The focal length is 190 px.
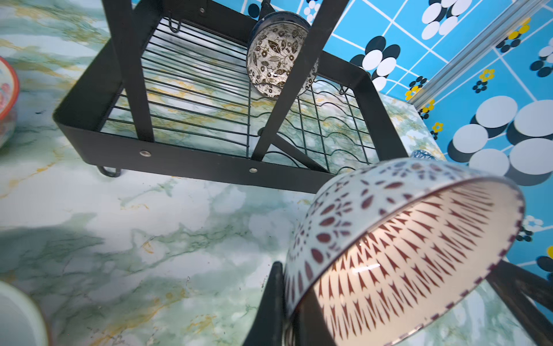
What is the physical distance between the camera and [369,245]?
134 millimetres

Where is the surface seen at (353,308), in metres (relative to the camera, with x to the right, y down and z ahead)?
(0.044, 0.087, 0.124)

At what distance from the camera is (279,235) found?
24.2 centimetres

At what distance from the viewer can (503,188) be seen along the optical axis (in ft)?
0.24

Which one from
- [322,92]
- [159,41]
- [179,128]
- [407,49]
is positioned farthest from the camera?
[407,49]

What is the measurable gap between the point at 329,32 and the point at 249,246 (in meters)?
0.20

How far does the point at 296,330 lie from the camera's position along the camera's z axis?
6.3cm

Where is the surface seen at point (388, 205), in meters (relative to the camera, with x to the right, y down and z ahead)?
(0.030, 0.012, 0.057)

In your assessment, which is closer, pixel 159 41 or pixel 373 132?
pixel 159 41

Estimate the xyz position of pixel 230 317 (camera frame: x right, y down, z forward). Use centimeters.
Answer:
(-5.2, 13.6, 18.3)

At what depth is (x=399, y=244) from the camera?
128 mm

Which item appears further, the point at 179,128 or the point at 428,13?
the point at 428,13

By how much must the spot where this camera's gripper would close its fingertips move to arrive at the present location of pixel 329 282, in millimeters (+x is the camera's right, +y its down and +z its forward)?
(28, 22, 30)

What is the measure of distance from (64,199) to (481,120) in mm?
824

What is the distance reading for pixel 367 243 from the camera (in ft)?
0.44

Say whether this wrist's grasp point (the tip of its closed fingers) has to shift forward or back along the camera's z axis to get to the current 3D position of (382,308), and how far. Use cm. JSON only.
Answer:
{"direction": "forward", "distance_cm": 2.9}

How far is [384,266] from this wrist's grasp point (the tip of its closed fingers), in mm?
77

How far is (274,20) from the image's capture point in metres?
0.28

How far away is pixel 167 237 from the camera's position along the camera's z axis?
0.19m

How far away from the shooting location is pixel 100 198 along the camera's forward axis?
187 mm

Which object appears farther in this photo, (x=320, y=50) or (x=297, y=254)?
(x=320, y=50)

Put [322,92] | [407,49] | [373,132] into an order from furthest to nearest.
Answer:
[407,49], [322,92], [373,132]

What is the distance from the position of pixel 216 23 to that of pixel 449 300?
445 mm

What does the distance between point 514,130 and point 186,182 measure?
0.72 metres

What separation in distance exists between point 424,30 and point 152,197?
670 mm

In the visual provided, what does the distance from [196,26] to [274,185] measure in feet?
1.04

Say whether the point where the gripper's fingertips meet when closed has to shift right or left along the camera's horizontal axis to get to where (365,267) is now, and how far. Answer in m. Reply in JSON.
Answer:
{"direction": "right", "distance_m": 0.055}
